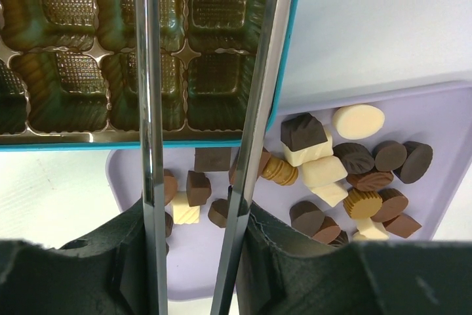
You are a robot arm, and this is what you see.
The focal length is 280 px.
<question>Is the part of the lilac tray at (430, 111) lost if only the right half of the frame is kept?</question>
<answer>no</answer>
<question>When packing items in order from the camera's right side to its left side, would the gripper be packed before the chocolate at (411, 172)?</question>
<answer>no</answer>
